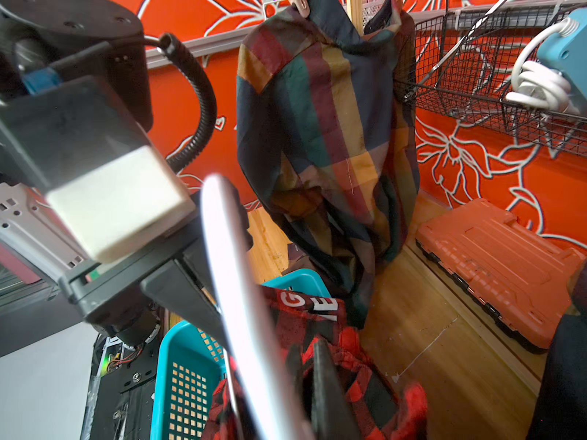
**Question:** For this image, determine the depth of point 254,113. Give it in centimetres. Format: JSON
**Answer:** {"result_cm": 33.7}

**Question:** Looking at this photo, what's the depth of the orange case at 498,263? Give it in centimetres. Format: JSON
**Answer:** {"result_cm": 42.0}

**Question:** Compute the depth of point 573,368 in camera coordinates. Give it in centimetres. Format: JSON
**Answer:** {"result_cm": 21.0}

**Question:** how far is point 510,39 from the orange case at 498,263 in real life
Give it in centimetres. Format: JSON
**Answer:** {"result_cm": 36.1}

